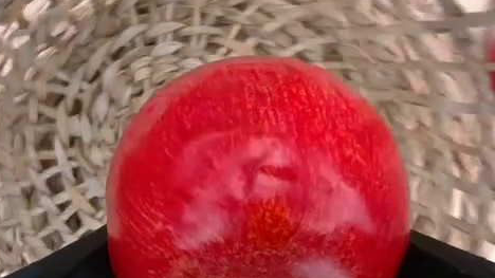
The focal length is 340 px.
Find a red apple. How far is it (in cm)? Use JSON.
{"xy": [258, 202], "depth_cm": 6.7}
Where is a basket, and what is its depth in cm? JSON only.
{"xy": [30, 59], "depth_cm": 21.9}
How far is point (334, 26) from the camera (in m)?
0.217
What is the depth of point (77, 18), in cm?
22.2
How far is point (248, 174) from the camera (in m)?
0.068
